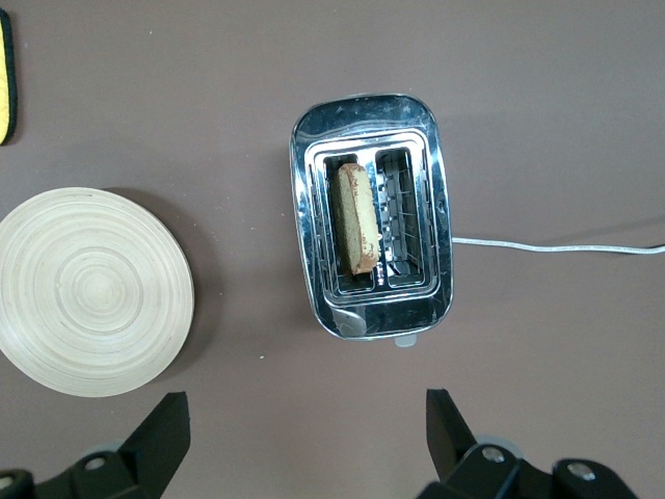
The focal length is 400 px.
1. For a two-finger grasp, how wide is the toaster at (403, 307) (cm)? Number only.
15.3
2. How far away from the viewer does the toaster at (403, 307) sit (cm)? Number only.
42.1
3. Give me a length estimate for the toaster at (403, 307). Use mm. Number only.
246
